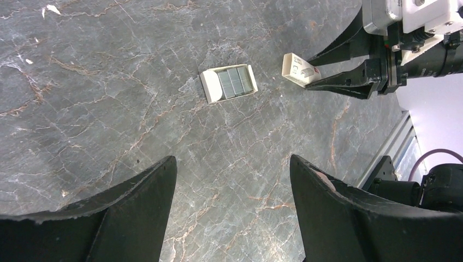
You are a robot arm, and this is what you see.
left or right the small box at column 300, row 72: Right.
gripper advance to level with the small box at column 300, row 72: 174 millimeters.
